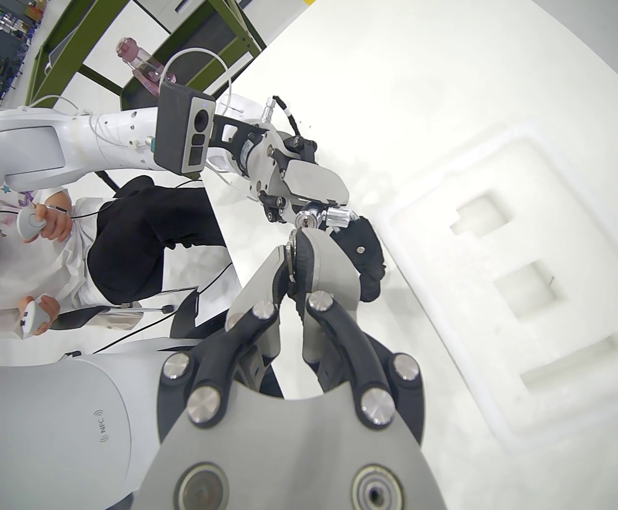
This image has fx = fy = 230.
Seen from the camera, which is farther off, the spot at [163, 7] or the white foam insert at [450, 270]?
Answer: The spot at [163, 7]
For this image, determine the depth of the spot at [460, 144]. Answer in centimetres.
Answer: About 28.2 cm
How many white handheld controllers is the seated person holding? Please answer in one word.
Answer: Two
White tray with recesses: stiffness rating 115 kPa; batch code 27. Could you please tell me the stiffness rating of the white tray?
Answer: 115 kPa
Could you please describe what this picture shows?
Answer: A robot's gripper meets another robotic arm's gripper over a white table with a recessed white tray, while a seated person holds a white controller in each hand.
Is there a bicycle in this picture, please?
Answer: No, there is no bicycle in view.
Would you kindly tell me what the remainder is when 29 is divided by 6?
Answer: The remainder is 5 when 29 is divided by 6.
